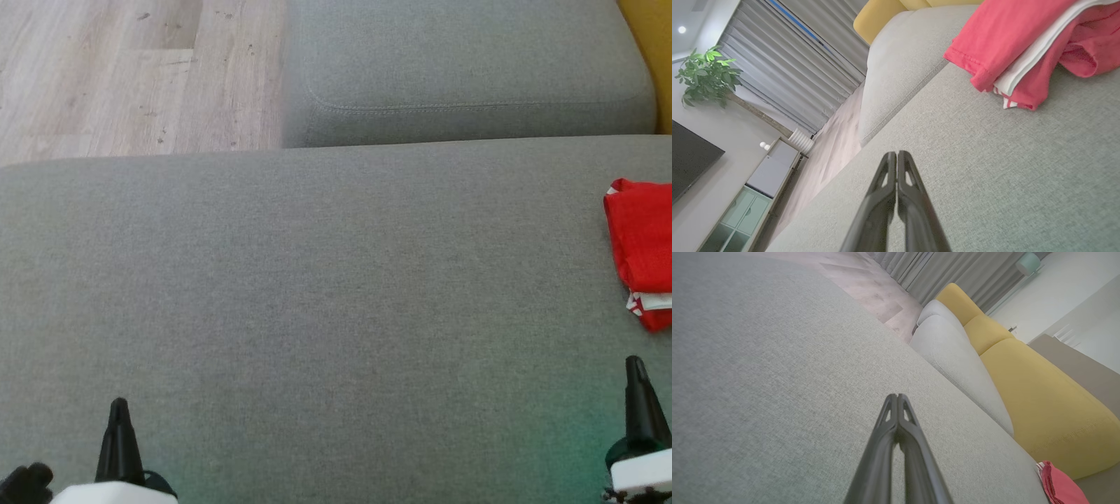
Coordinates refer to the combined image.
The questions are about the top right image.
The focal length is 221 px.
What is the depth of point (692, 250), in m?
1.792
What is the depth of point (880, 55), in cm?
121.6
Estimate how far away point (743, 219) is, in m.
1.965
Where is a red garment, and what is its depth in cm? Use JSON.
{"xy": [1055, 19], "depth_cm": 16.4}
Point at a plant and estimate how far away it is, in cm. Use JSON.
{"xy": [708, 73], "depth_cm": 262.6}
